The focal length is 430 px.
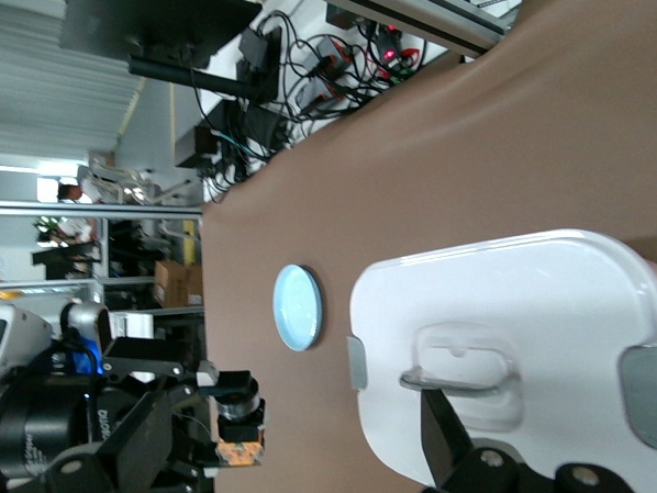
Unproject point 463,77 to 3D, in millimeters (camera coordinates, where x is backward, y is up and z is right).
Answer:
(-579, 232, 184)

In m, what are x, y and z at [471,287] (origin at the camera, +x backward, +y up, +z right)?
(-0.392, -0.037, 0.132)

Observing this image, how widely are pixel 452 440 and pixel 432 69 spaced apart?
61.6 cm

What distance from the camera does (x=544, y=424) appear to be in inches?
13.18

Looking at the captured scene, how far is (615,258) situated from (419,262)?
183mm

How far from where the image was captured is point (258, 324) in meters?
1.116

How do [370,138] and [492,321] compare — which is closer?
[492,321]

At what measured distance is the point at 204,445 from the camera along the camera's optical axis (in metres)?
0.342

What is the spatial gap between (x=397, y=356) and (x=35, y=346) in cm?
34.0

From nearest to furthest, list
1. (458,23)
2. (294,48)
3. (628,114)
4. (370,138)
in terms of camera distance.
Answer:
(628,114), (458,23), (370,138), (294,48)

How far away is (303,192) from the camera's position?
930 millimetres

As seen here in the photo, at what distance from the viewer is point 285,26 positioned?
1.010 meters

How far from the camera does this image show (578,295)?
0.313 metres

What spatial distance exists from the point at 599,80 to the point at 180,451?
53.1 cm

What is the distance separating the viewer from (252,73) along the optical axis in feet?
3.495

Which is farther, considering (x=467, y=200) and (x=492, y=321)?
(x=467, y=200)

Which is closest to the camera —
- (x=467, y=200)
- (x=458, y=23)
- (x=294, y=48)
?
(x=458, y=23)

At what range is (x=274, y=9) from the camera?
1054 mm

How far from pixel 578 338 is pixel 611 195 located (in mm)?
199

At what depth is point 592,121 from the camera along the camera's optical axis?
0.446 metres

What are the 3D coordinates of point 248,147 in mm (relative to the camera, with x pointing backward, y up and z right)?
(-1119, 262, -211)

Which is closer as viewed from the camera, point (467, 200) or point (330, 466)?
point (467, 200)

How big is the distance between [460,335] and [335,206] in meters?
0.470
